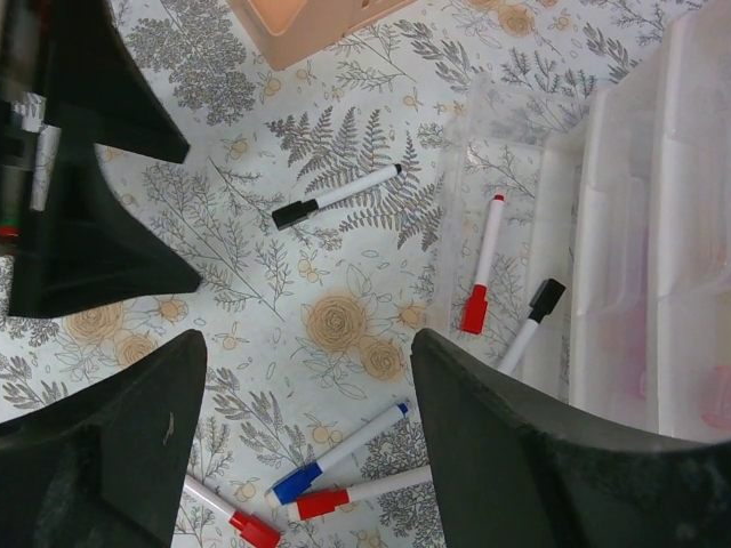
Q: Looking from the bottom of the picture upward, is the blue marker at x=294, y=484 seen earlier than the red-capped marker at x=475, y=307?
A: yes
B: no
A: A
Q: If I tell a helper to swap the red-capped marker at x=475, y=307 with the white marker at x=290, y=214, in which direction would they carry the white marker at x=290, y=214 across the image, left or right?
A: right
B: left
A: A
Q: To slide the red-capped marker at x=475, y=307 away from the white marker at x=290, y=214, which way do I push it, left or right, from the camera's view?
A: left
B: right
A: B
